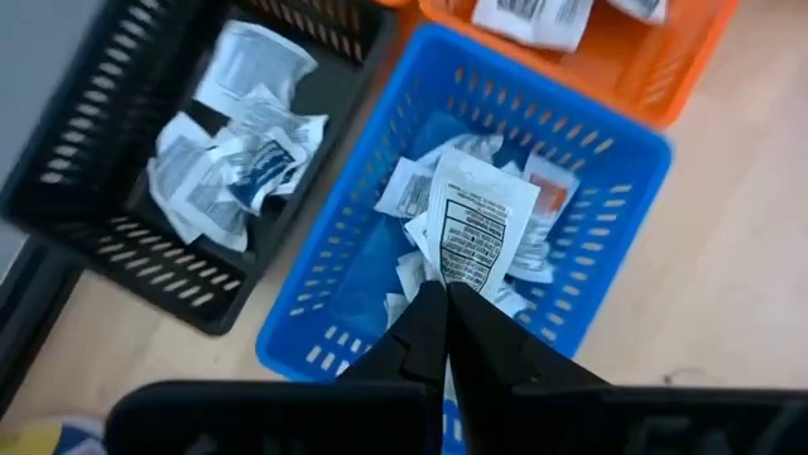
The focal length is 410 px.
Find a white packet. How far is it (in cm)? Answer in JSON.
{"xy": [481, 200], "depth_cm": 19.6}
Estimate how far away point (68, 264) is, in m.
0.213
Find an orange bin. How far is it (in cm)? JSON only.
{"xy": [635, 65], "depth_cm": 20.3}
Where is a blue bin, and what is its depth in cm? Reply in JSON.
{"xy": [452, 77], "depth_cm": 17.8}
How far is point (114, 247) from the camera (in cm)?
18.3
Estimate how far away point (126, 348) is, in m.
0.216
